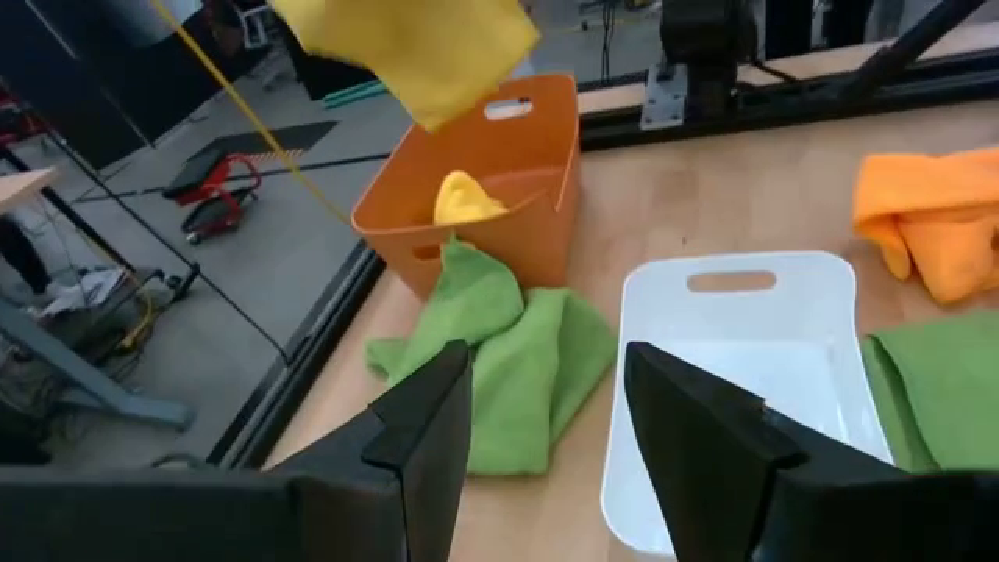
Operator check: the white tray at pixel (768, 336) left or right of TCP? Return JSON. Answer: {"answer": "right"}
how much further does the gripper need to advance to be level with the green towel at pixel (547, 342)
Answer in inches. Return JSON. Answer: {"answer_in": 9}
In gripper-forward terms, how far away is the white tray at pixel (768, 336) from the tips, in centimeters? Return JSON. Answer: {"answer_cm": 25}
